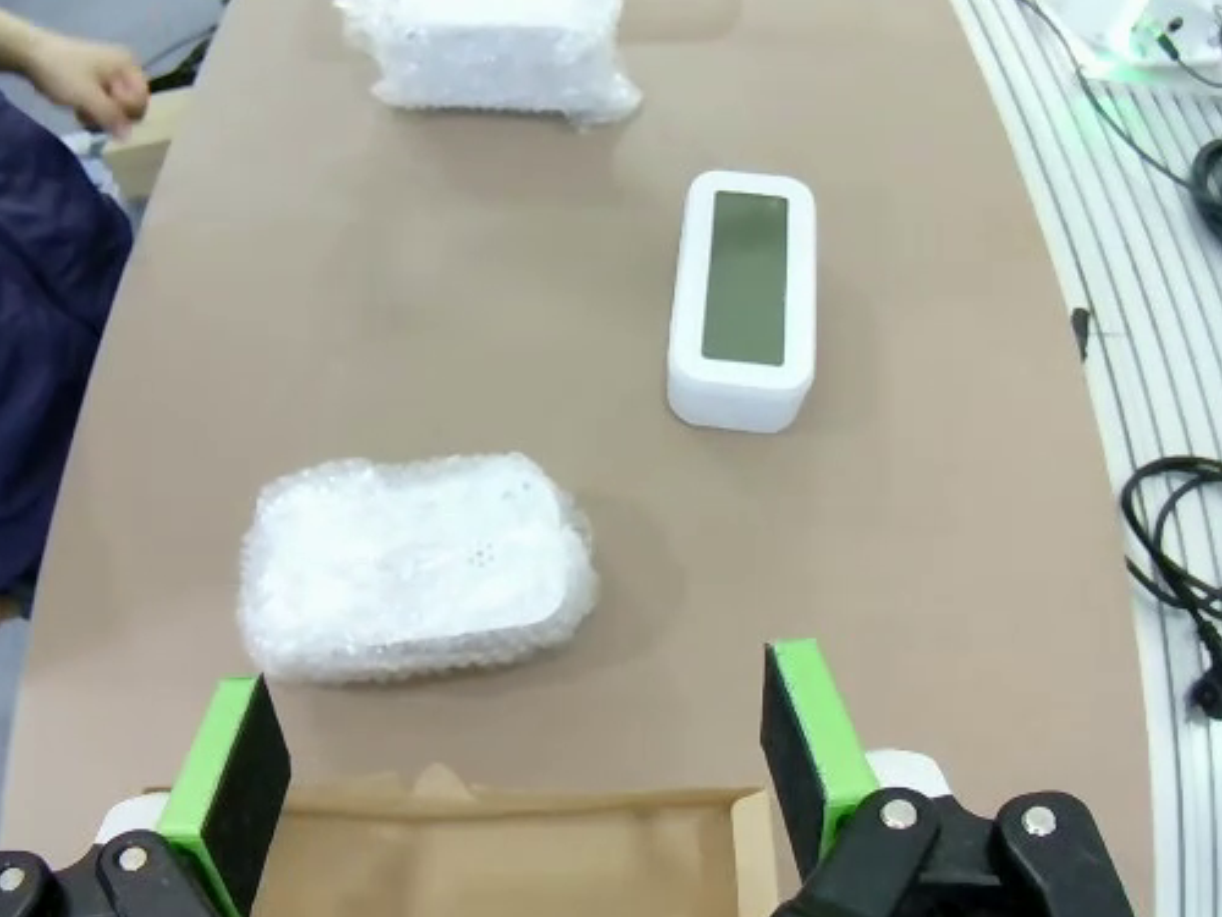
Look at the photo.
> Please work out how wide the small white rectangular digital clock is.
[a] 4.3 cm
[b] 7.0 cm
b
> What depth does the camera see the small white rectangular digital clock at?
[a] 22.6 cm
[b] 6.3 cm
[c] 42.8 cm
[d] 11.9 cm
c
